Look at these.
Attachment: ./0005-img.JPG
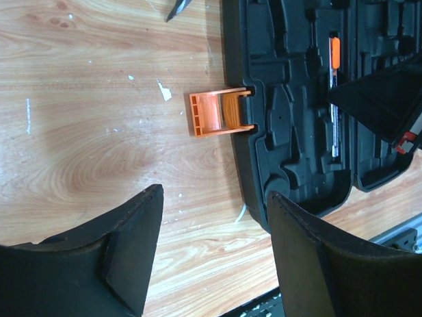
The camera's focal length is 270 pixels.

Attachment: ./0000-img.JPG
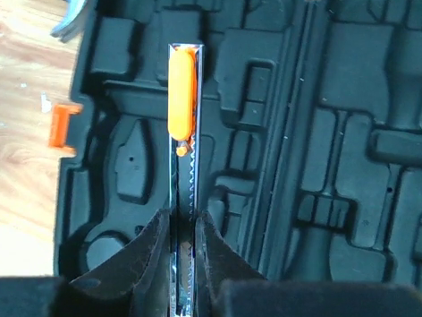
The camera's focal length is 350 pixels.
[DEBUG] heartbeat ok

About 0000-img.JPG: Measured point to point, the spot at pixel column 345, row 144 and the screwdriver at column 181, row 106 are 13.0 centimeters apart.
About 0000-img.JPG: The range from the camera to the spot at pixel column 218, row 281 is 7.5 centimeters.
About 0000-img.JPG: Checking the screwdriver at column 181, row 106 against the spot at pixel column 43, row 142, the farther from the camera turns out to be the spot at pixel column 43, row 142.
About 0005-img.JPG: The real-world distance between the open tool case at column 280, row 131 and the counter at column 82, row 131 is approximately 16.8 centimeters.
